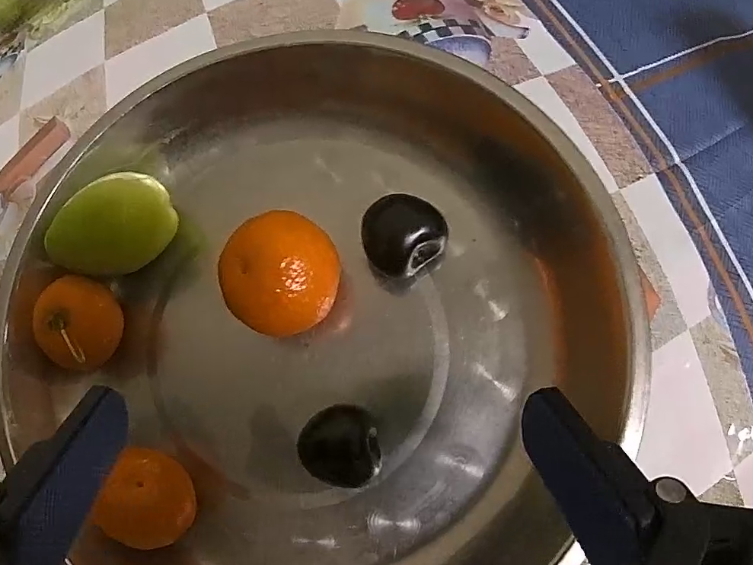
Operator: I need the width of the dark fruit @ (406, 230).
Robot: Approx. 2.8 cm
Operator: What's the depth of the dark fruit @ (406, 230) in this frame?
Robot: Approx. 14.7 cm
